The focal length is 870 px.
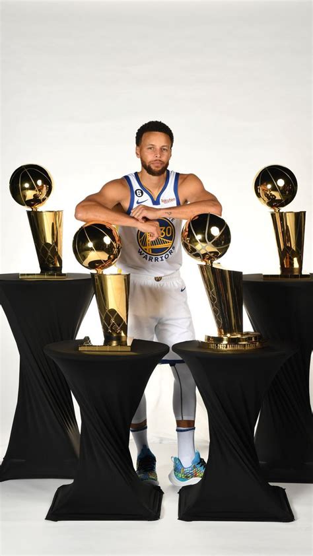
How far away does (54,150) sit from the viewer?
5461 mm

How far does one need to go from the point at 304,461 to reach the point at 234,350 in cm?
89

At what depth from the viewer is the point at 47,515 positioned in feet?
10.8

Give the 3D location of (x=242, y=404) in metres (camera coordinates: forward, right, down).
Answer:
(3.19, 0.32, 0.46)

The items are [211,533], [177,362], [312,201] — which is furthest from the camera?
[312,201]

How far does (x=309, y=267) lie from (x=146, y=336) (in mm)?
1857

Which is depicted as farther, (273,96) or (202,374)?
(273,96)

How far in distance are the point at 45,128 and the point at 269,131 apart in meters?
1.40

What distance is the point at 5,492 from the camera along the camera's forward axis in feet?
11.9

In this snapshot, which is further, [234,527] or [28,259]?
[28,259]

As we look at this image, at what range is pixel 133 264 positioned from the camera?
378 cm

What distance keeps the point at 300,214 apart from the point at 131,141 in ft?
5.71

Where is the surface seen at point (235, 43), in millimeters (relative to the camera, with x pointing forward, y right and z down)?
(5379, 489, -1451)

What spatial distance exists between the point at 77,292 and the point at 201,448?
3.63ft

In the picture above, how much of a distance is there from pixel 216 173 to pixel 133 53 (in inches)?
36.0

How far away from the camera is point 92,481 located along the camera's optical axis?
10.7 feet

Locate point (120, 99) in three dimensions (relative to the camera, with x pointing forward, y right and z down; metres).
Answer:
(5.42, -0.22, -1.11)

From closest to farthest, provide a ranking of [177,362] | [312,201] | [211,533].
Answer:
[211,533], [177,362], [312,201]

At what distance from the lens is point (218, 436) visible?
10.7ft

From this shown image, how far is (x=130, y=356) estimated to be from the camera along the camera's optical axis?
3090 mm

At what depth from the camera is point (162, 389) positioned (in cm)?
487

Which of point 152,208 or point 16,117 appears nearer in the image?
point 152,208

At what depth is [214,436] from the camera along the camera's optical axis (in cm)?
326
